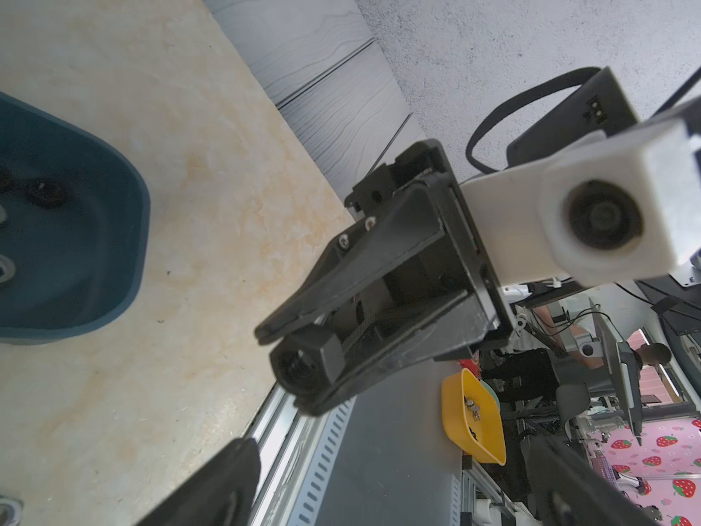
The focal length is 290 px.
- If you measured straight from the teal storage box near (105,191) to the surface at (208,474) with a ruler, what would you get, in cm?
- about 30.6 centimeters
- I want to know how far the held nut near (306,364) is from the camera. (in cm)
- about 9.2 centimeters
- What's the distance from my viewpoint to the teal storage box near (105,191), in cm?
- about 29.7 centimeters
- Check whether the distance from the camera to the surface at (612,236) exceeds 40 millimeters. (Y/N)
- Y
